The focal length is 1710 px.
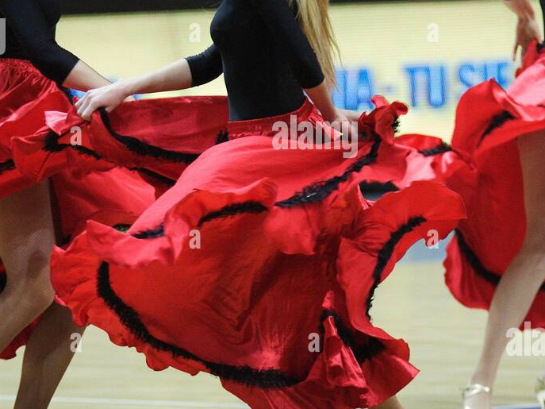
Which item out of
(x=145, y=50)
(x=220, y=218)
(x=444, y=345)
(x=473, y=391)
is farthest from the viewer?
(x=145, y=50)

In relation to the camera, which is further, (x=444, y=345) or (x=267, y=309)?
(x=444, y=345)

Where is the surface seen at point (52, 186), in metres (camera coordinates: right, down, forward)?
(-0.61, -0.05, 4.79)

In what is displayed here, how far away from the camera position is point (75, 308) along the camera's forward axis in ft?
13.8

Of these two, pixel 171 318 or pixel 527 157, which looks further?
pixel 527 157

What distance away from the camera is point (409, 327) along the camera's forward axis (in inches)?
297

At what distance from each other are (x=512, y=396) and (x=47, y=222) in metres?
2.11

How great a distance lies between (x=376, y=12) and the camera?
446 inches

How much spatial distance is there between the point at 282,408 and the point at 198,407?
187 cm

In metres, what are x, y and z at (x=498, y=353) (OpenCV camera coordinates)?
(0.73, 0.48, 5.55)

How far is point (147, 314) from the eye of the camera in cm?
425

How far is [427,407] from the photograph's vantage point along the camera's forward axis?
19.2 feet

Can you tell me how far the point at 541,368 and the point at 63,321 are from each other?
8.30ft

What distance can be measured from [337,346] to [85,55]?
665 cm

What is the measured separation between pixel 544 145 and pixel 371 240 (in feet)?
4.48

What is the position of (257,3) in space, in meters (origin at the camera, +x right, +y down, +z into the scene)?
(-0.04, -0.51, 4.33)

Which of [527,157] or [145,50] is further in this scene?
[145,50]

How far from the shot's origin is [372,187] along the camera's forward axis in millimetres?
10995

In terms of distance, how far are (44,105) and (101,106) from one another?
0.66ft

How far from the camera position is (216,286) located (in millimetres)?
4275

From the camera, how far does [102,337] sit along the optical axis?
7.85 m

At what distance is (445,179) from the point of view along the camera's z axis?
5530 millimetres

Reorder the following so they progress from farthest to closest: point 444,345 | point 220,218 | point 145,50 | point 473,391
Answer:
point 145,50 > point 444,345 > point 473,391 > point 220,218
